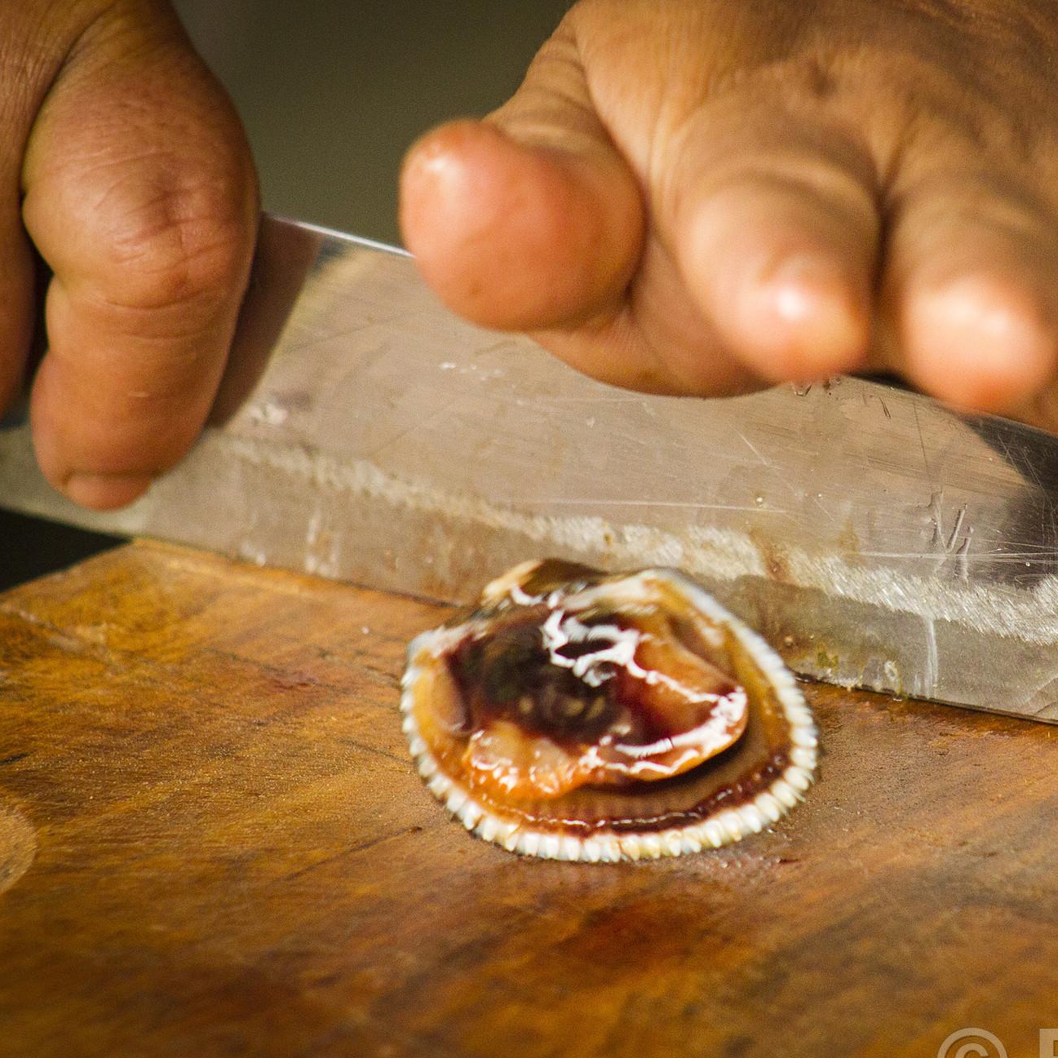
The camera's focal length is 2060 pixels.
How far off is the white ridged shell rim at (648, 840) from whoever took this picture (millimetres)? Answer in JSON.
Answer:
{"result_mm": 223}
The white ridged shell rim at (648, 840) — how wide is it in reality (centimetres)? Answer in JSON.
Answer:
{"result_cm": 4.3}
